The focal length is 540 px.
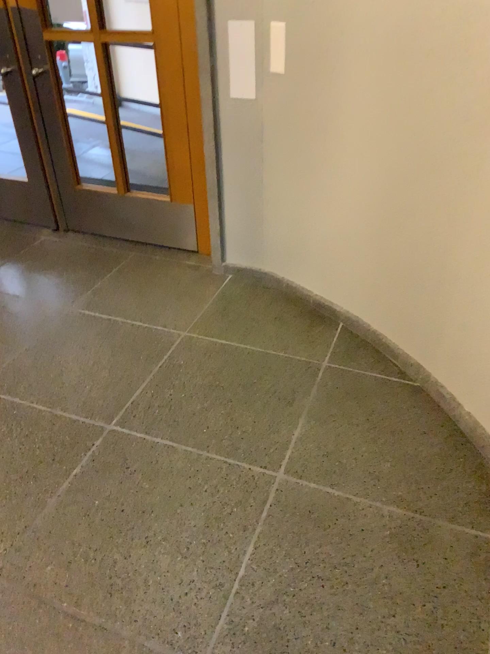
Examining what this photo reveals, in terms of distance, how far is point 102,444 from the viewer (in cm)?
214

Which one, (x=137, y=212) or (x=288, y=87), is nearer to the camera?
(x=288, y=87)

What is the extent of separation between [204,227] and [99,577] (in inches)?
82.6

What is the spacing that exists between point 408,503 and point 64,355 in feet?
5.54

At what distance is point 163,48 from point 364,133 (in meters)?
1.25

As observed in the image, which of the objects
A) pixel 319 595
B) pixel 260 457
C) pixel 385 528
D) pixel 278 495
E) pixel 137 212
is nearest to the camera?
pixel 319 595

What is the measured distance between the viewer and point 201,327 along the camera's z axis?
280cm

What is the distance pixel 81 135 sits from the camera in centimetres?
402

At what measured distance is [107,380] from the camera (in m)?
2.45

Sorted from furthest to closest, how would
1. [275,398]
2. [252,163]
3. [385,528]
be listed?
[252,163] > [275,398] > [385,528]

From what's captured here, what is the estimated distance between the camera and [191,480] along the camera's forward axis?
199 centimetres

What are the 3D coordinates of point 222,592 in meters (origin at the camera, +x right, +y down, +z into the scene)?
(-0.07, 0.82, 1.63)

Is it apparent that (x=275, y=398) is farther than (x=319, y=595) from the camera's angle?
Yes

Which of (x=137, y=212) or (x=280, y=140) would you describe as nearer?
(x=280, y=140)

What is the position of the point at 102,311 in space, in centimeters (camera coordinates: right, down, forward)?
(-77, -4, 293)

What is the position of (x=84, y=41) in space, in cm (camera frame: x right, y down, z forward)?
(-87, -152, 295)

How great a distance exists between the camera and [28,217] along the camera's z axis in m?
3.79

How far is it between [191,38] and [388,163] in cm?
127

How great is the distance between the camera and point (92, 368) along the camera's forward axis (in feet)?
8.31

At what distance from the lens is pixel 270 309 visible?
115 inches

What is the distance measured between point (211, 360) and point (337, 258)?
30.7 inches

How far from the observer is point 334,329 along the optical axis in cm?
273

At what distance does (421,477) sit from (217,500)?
74 cm
